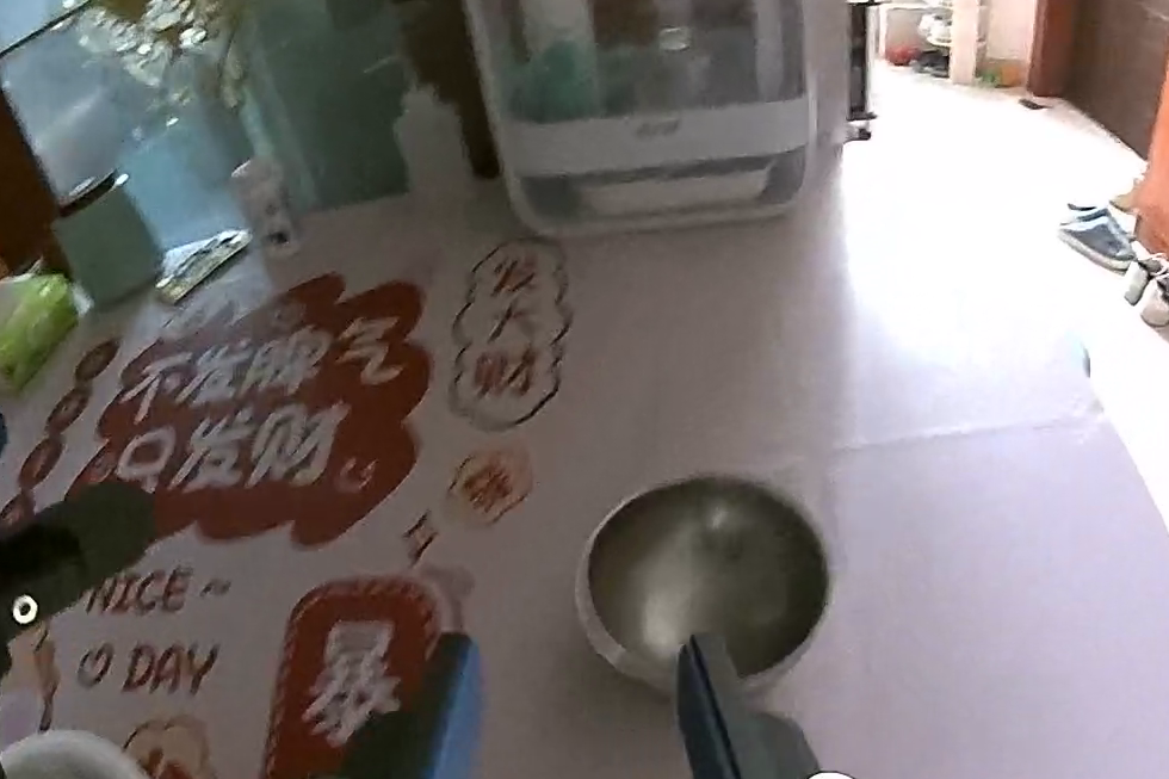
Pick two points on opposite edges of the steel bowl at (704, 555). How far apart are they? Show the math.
Actual size ≈ 11.2 cm
Opposite edges: (578, 591), (829, 571)
Apparent size = √((829 - 578)² + (591 - 571)²) = 252 px
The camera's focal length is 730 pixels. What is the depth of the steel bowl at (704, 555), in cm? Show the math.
Distance from the camera = focal length · actual size / apparent size = 730 · 11.2 / 252 = 32.4 cm
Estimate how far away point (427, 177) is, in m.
0.644
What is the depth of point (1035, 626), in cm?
31.8
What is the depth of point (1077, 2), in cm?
202.9
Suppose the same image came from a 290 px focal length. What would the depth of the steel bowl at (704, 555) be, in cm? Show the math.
Distance from the camera = focal length · actual size / apparent size = 290 · 11.2 / 252 = 12.9 cm
